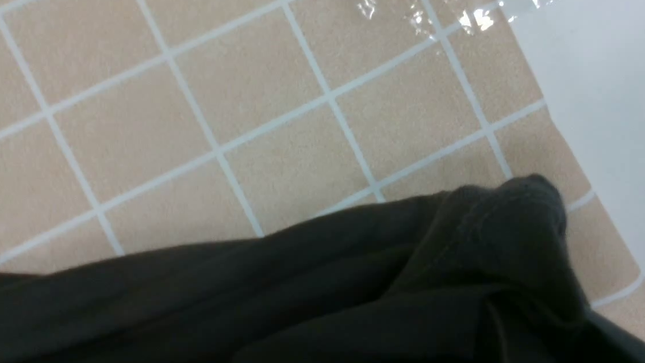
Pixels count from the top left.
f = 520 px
Could you work out the distance between the point at (139, 266) and the shirt at (303, 306)?
roughly 56 mm
What depth would a depth sensor at the camera report for the shirt at (303, 306)?
roughly 171 mm
How far does the point at (457, 56) lie from the point of view of this shot?
roughly 204 mm
